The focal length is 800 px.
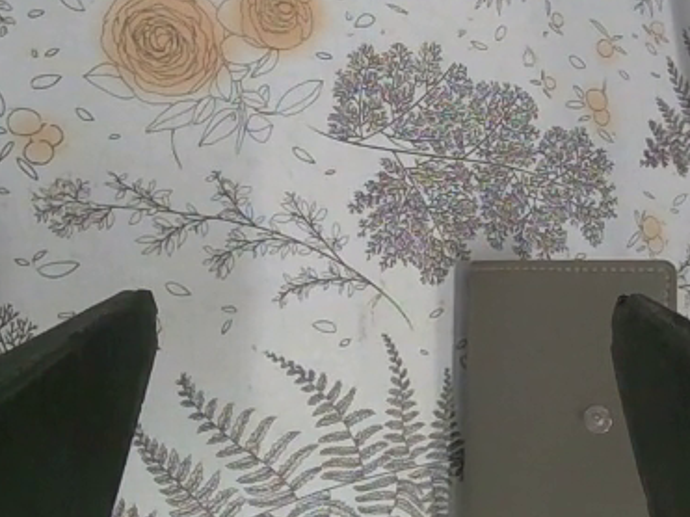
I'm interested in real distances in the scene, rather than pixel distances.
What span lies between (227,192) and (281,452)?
0.287 feet

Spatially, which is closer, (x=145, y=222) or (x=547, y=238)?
(x=145, y=222)

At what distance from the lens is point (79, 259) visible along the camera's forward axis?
249mm

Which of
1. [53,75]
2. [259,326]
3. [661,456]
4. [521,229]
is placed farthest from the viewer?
[521,229]

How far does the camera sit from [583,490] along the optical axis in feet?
0.858

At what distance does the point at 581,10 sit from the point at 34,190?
22.8 cm

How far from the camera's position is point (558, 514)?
265 millimetres

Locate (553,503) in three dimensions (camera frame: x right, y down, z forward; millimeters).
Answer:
(69, 81, 267)

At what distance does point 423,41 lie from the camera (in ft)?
0.980

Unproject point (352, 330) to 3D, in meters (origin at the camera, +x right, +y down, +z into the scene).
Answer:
(0.003, 0.024, 0.281)

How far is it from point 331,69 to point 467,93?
56 millimetres

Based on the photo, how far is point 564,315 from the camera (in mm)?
271

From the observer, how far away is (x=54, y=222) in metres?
0.246

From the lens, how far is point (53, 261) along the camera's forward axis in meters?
0.246

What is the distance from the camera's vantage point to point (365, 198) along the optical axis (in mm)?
286

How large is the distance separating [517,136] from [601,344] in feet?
0.305

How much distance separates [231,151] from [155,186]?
0.028 metres

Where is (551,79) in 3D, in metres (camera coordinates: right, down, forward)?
(0.085, -0.074, 0.321)

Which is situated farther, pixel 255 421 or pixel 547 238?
pixel 547 238

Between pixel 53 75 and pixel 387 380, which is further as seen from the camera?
pixel 387 380

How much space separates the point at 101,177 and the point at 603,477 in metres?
0.186

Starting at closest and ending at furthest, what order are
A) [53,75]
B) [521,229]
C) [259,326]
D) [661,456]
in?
1. [661,456]
2. [53,75]
3. [259,326]
4. [521,229]

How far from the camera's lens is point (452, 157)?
30.1cm
